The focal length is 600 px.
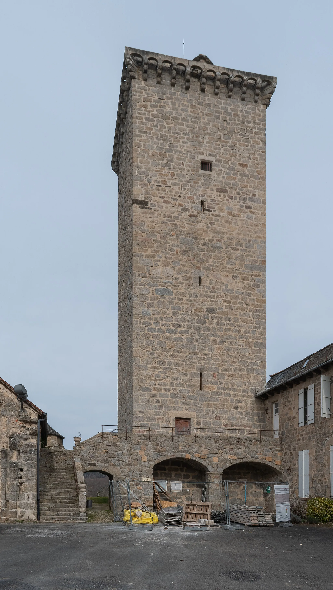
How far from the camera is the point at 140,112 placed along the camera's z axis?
25.6m

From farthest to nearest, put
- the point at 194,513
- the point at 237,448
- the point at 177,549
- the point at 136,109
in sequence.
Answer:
the point at 136,109 → the point at 237,448 → the point at 194,513 → the point at 177,549

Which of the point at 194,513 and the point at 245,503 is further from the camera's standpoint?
the point at 245,503

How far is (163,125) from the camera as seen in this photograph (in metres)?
25.8

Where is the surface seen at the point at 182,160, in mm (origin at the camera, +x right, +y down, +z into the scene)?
(698, -5735, 25766)

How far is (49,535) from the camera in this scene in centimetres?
1430

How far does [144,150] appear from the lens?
25.4 m

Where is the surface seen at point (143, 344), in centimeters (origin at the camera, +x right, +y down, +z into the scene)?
(-91, 191, 2347)

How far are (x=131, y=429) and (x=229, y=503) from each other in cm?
448

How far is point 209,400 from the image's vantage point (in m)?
23.8

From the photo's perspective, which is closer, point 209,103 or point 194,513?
point 194,513

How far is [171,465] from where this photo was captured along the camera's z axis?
882 inches

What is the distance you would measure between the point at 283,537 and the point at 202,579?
673 cm

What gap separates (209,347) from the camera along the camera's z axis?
24.3 m

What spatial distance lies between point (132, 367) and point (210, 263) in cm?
556

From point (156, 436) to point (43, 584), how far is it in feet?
40.9

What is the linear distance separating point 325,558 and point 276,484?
35.2 feet

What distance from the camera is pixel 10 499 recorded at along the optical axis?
58.7ft

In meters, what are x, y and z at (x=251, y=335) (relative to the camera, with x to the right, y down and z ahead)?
(3.52, 1.67, 25.02)

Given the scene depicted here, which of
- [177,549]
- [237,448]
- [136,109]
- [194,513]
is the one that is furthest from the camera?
[136,109]

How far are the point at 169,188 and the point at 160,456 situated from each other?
434 inches

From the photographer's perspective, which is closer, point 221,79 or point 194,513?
point 194,513

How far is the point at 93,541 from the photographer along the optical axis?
1323 centimetres
